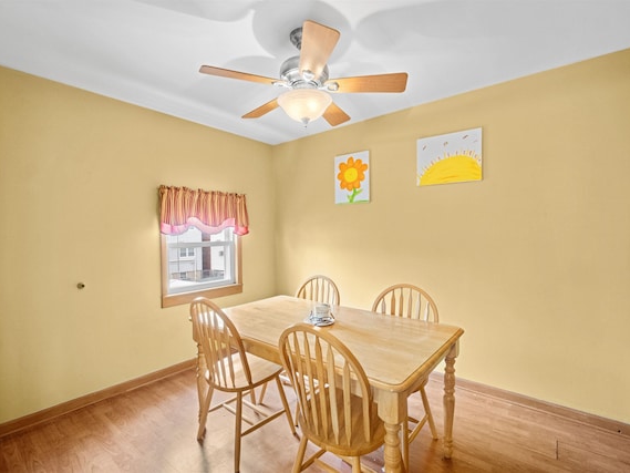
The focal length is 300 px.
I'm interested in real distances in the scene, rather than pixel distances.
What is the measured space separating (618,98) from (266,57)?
7.46 feet

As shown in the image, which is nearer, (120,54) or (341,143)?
(120,54)

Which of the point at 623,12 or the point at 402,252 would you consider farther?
the point at 402,252

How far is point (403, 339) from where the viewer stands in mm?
1667

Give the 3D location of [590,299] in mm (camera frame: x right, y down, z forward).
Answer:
(1850, 425, 2044)

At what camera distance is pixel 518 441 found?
1.93m

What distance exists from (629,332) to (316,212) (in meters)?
2.70

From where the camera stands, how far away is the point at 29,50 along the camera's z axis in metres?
1.89

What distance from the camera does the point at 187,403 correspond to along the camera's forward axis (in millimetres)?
2390

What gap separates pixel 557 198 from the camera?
2.14 metres

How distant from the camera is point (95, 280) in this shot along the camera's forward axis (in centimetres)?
244

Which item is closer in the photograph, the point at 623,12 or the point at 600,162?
the point at 623,12

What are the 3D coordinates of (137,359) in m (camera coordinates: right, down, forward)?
(-1.55, 1.08, 2.67)

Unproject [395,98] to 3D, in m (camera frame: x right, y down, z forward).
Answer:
(0.69, -1.18, 2.61)

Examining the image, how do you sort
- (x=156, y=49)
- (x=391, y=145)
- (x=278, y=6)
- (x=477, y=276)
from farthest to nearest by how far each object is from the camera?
1. (x=391, y=145)
2. (x=477, y=276)
3. (x=156, y=49)
4. (x=278, y=6)

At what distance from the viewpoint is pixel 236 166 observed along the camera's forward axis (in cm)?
348

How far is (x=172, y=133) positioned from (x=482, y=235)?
291 cm

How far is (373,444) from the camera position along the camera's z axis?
4.31 feet

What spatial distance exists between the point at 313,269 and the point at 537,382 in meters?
2.23

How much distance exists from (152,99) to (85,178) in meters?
0.84

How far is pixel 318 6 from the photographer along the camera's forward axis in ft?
5.03

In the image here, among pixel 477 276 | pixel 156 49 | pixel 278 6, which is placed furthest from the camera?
pixel 477 276

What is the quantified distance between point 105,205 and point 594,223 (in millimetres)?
3596
